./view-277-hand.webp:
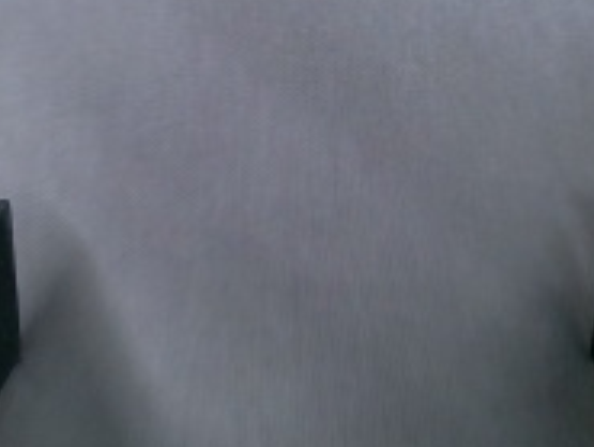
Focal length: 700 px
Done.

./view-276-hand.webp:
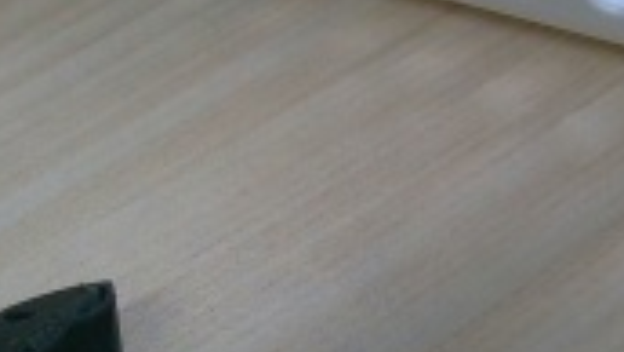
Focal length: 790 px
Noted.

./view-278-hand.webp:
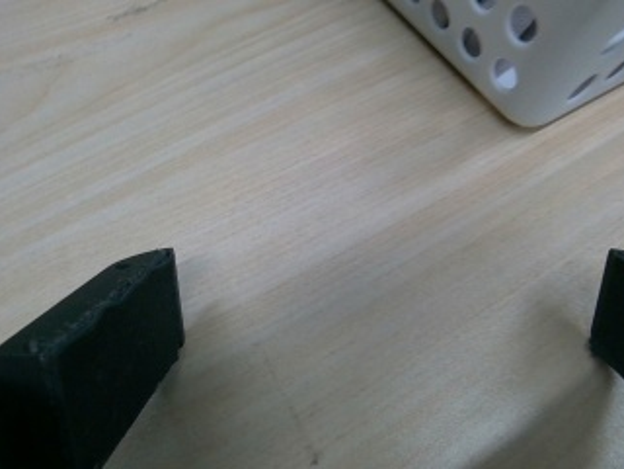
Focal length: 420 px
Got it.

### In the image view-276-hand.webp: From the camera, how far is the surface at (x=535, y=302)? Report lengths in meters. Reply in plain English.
The camera is 0.105 m from the surface at (x=535, y=302).

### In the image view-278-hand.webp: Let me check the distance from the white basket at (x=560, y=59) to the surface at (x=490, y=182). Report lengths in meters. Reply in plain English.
Straight line: 0.035 m.

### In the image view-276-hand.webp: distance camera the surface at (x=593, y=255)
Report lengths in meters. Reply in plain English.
0.107 m from the camera.

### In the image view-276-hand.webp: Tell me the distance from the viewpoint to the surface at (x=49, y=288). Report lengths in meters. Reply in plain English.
It's roughly 0.116 m from the lens.

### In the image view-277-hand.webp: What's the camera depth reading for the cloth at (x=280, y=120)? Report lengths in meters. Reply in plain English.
That's 0.138 m.

